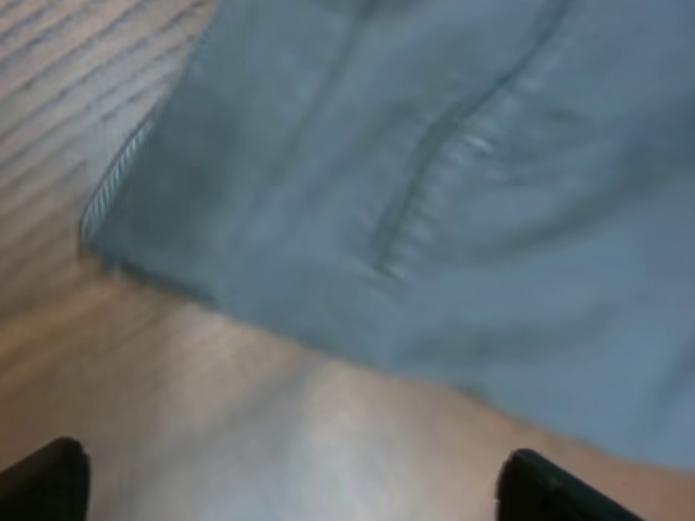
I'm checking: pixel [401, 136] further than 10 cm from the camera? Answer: yep
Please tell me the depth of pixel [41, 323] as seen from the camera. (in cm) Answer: 17.4
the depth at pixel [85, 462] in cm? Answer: 9.0
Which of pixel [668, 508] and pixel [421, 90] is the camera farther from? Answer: pixel [668, 508]
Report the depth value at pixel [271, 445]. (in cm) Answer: 20.8
